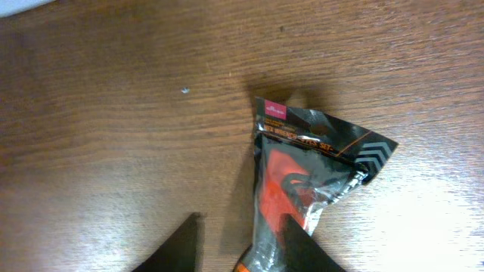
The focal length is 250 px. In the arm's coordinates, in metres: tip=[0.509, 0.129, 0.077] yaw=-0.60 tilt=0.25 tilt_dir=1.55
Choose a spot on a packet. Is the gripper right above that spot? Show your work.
Packet: pixel (321, 156)
Spot straight below the gripper: (256, 160)
Offset right in the picture ~ 0.039 m
Offset up in the picture ~ 0.012 m
Picture right, in the arm's axes = (cos(yaw), sin(yaw)) = (cos(-0.60), sin(-0.60)) = (0.825, -0.565)
Picture up, in the arm's axes = (-sin(yaw), cos(yaw)) = (0.565, 0.825)
Move = offset right * picture right + offset up * picture up = 0.039 * (0.825, -0.565) + 0.012 * (0.565, 0.825) = (0.039, -0.012) m
Goal = tip + move = (0.509, 0.129) + (0.039, -0.012) = (0.548, 0.117) m
Length of the move = sqrt(0.039**2 + (-0.012)**2) = 0.041 m
Lined up (within 0.02 m)? 0.041 >= 0.02, so no
